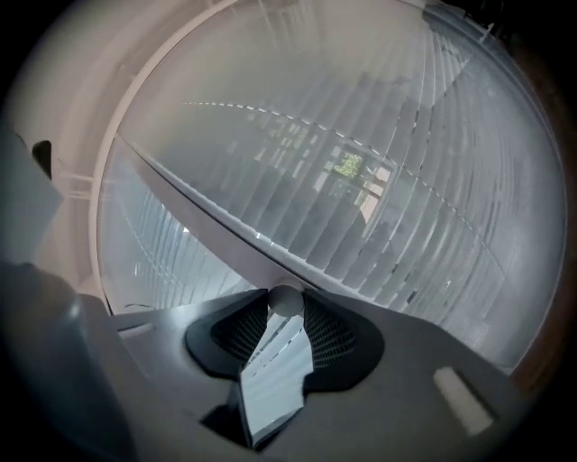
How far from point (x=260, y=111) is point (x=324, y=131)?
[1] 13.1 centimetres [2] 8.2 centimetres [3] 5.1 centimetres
2
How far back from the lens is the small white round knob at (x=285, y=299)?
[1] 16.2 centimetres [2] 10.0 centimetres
2
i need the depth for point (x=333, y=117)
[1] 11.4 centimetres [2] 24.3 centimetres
1
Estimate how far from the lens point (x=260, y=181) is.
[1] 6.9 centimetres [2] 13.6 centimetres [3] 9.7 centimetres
2
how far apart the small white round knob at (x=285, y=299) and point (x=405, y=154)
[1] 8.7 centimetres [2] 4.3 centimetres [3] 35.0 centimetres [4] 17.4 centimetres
4
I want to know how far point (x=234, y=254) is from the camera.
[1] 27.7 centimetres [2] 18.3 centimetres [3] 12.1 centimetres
3
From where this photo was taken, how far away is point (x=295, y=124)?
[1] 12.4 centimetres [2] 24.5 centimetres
1
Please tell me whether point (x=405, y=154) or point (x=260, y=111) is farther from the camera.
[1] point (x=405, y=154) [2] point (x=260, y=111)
2
